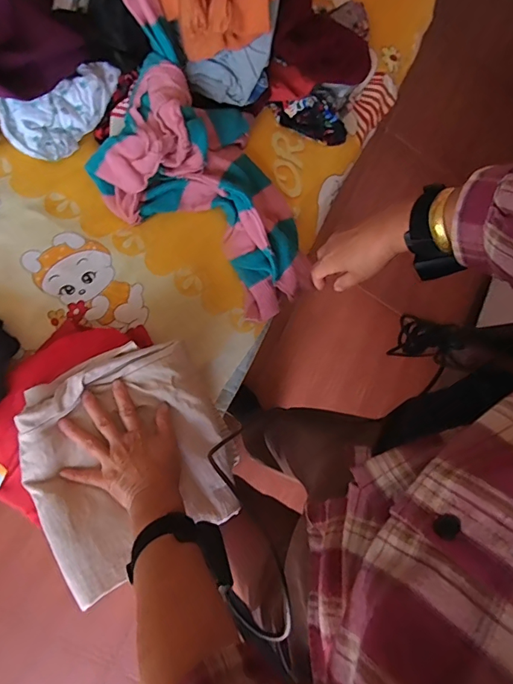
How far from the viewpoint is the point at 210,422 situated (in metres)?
0.582

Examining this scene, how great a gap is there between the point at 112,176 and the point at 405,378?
3.454ft

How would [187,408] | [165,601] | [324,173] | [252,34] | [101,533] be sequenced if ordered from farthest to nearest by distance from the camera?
1. [324,173]
2. [252,34]
3. [187,408]
4. [101,533]
5. [165,601]

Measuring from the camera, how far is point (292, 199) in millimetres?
829

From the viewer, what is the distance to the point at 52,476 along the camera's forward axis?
20.96 inches

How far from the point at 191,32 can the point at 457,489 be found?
2.363 ft

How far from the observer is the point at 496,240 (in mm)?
351

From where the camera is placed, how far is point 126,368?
0.571 metres

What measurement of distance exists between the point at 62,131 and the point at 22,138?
0.060 m

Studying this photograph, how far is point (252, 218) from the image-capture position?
729 millimetres

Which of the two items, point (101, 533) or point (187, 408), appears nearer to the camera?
point (101, 533)

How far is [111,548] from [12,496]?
0.492ft

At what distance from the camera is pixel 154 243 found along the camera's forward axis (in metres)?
0.717

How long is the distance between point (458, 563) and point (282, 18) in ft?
2.489

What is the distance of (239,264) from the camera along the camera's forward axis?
764 millimetres

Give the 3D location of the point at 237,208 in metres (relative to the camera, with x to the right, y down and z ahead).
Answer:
(-0.034, -0.231, 0.736)

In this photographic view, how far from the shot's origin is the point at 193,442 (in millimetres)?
573

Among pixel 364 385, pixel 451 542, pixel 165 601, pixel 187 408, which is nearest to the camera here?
pixel 451 542

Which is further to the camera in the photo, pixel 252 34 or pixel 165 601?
pixel 252 34

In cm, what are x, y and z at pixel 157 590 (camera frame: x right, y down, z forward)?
(-8.3, 20.2, 38.3)

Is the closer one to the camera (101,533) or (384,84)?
(101,533)

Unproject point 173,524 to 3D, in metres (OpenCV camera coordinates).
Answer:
(-0.083, 0.175, 0.448)

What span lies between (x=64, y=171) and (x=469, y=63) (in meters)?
1.906
